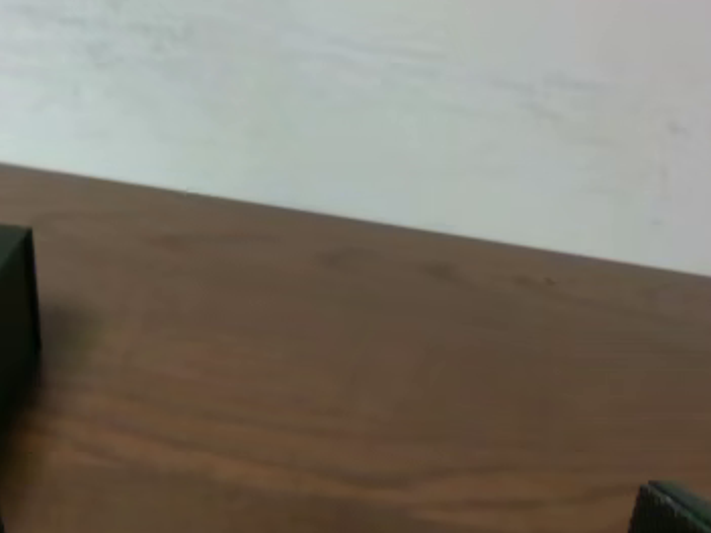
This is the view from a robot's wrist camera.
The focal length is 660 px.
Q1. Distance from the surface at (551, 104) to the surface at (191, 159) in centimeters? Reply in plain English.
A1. About 32.0 centimeters apart.

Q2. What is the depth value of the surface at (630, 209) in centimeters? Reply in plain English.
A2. Looks like 61.8 centimeters.

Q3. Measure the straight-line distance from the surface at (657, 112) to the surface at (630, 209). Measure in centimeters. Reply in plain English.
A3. Roughly 8.9 centimeters.

